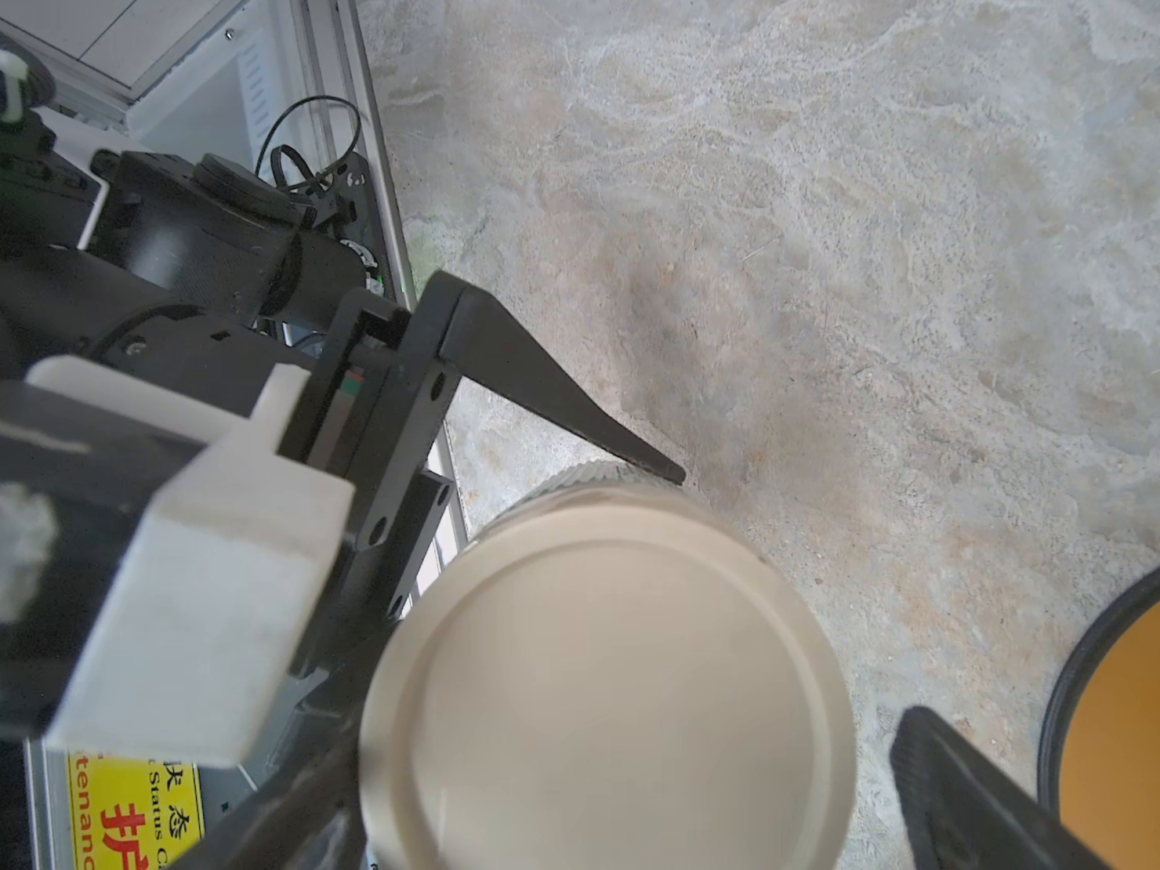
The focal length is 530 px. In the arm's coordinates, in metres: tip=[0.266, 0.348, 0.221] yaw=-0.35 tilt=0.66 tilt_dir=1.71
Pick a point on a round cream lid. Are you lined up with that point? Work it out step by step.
Round cream lid: pixel (607, 711)
Going straight down, the gripper lands at: (772, 564)
Gap right in the picture ≈ -0.001 m
Gap up in the picture ≈ 0.007 m, ignoring height (the point only appears below the landing spot because of the viewpoint)
Picture right, in the arm's axes = (cos(yaw), sin(yaw)) = (cos(-0.35), sin(-0.35)) = (0.939, -0.343)
Picture up, in the arm's axes = (-sin(yaw), cos(yaw)) = (0.343, 0.939)
Move = gap right * picture right + gap up * picture up = -0.001 * (0.939, -0.343) + 0.007 * (0.343, 0.939) = (0.001, 0.007) m
New position = tip + move = (0.266, 0.348) + (0.001, 0.007) = (0.267, 0.355) m
Distance to move = sqrt(0.001^2 + 0.007^2) = 0.007 m
Lined up (within 0.02 m)? 0.007 < 0.02, so yes
